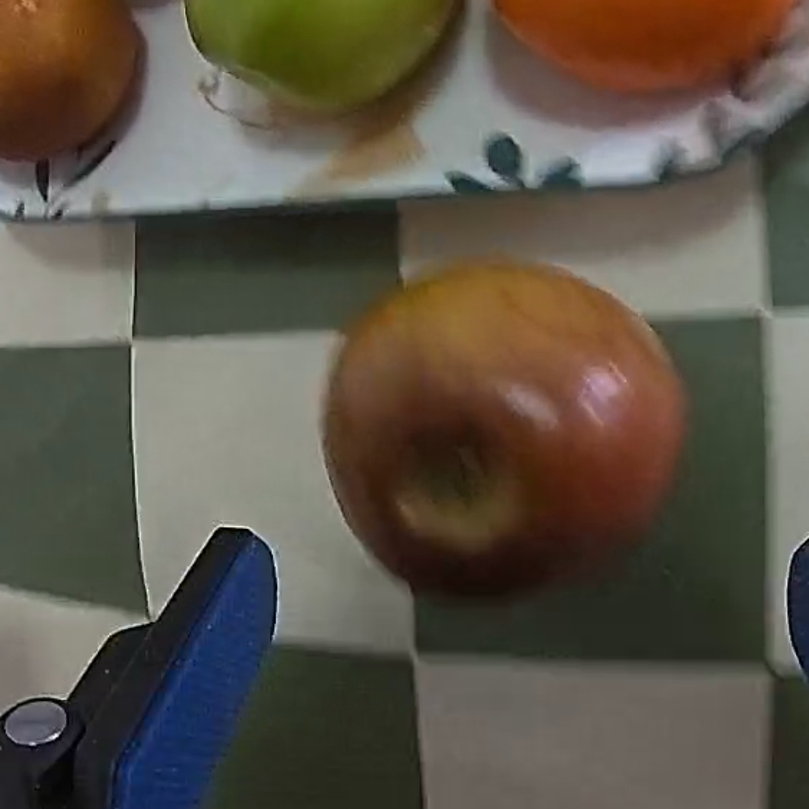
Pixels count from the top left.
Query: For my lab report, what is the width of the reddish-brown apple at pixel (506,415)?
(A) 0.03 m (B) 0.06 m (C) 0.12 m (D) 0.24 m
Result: B
